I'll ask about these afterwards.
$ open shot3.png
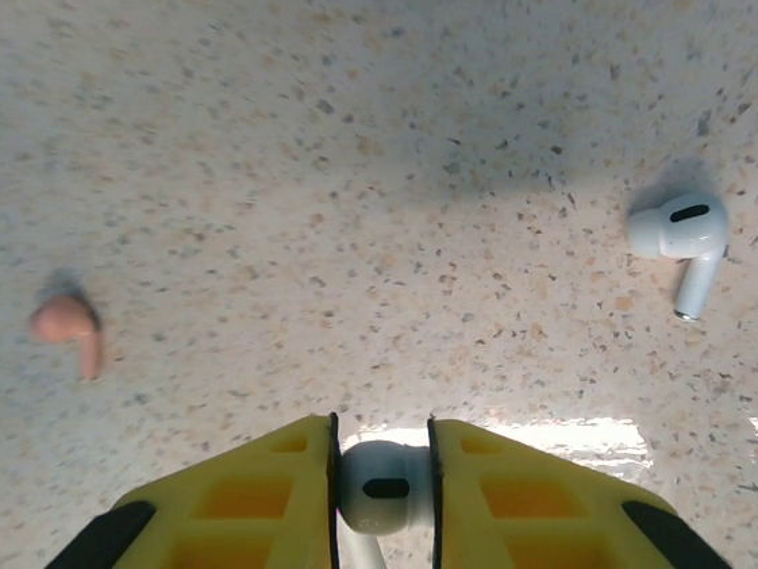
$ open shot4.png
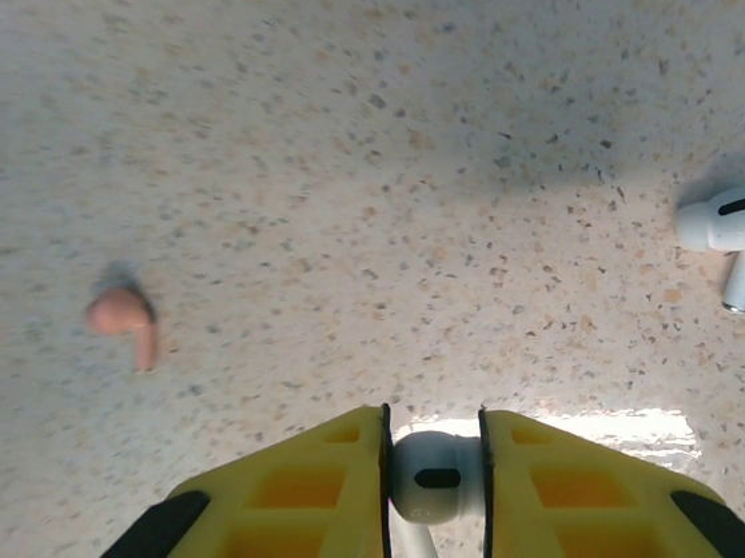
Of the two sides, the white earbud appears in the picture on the right.
